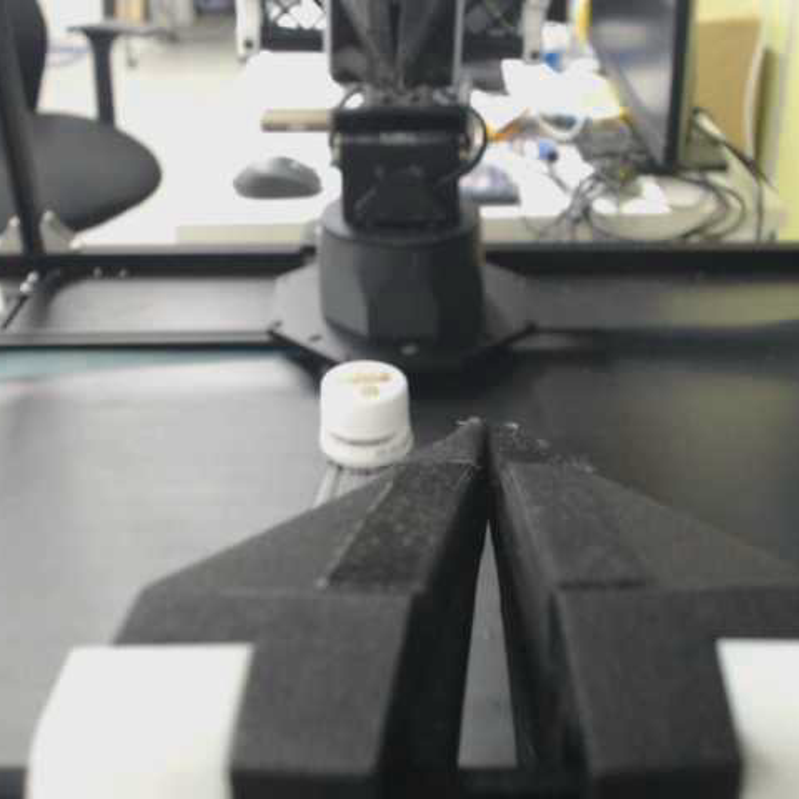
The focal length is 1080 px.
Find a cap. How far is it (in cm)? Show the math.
Pixel: (363, 410)
Opposite edges: (365, 360), (365, 466)
Apparent size = 466 - 360 = 106 px
True size ≈ 4.0 cm
Distance = focal length * true size / apparent size = 1080 * 4.0 / 106 = 40.8 cm
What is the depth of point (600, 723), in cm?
7.7
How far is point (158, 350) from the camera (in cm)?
82.7
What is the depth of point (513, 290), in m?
0.87
